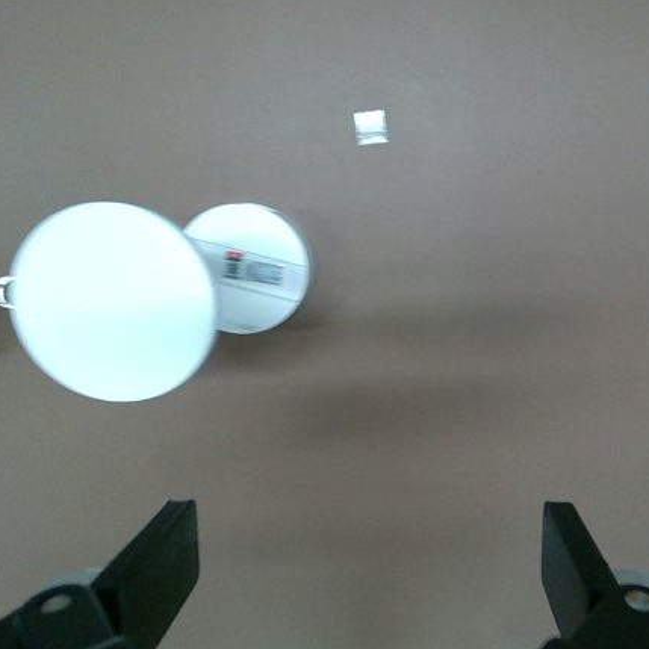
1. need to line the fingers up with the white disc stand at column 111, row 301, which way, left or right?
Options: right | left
left
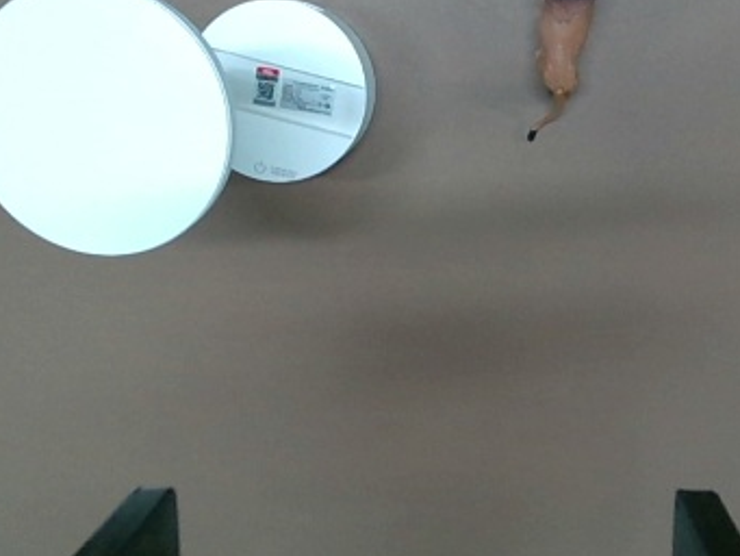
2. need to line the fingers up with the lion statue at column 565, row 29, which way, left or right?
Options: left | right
right
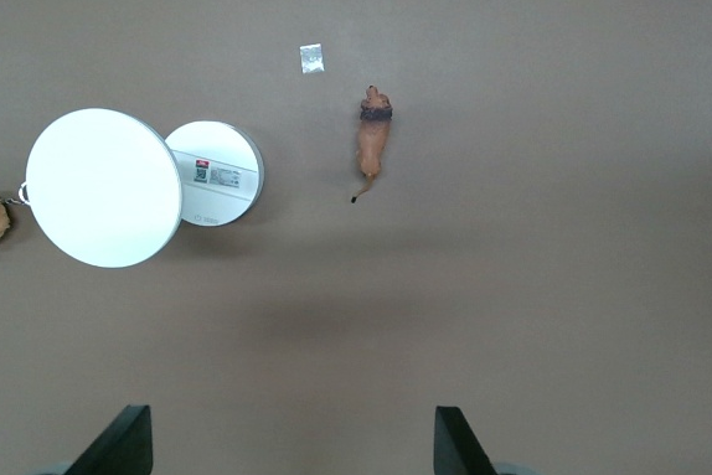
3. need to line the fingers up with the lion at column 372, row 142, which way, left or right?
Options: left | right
right
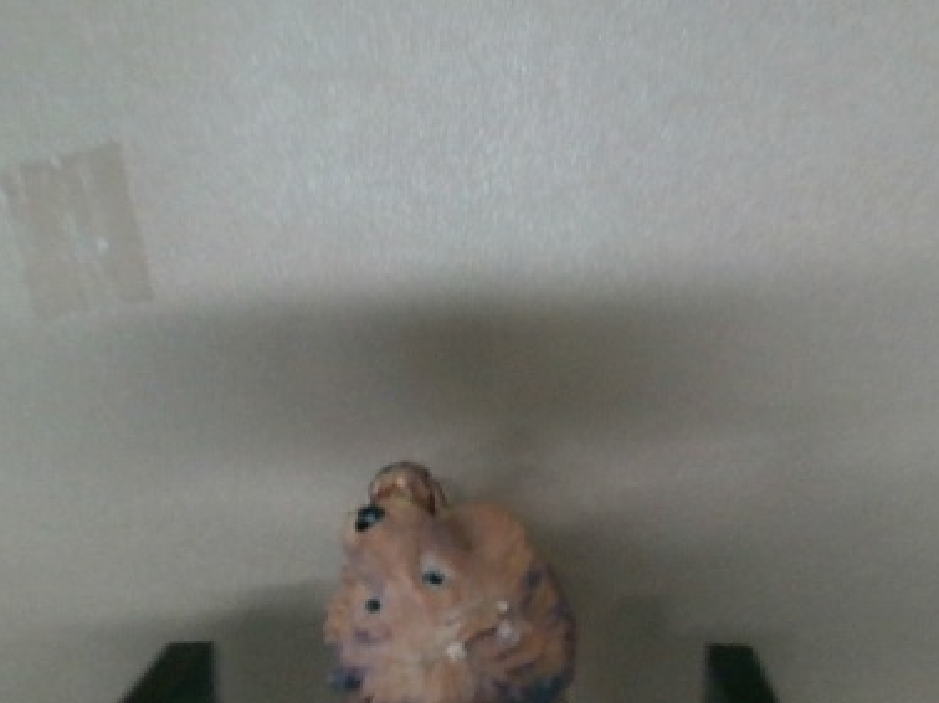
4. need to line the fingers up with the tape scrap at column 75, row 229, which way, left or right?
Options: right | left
left
